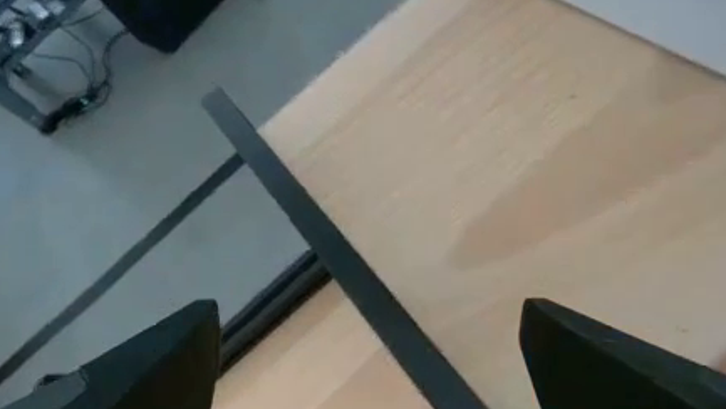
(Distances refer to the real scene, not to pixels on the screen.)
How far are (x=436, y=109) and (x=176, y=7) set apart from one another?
2277 mm

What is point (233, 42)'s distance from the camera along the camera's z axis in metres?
2.137

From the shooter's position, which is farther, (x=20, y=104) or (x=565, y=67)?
(x=20, y=104)

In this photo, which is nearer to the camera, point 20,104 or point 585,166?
point 585,166

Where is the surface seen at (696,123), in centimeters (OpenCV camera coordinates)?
(10.6, -2.6, 18.2)

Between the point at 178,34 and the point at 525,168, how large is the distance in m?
2.348

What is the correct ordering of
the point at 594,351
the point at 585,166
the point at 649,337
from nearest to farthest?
the point at 594,351 < the point at 649,337 < the point at 585,166

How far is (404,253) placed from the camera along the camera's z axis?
20.0cm

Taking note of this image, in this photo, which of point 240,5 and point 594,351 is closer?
point 594,351

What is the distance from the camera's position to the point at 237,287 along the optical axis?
1526 mm

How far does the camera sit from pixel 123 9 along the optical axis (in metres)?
2.126

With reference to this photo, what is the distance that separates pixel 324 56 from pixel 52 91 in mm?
1526

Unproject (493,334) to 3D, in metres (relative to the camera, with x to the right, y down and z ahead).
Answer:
(0.041, 0.041, 0.173)

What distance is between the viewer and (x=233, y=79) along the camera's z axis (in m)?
2.020

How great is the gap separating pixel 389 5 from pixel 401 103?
68.66 inches

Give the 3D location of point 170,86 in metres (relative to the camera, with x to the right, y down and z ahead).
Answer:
(-0.786, -0.480, 2.173)

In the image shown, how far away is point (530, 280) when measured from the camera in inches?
6.96

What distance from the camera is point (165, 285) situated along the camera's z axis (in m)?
1.650

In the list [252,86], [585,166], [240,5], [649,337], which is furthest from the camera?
[240,5]

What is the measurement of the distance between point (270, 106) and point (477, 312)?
175.7 centimetres

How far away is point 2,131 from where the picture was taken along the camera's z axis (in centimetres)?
261.8

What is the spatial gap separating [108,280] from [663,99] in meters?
1.872

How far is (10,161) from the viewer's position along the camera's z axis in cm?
244.8
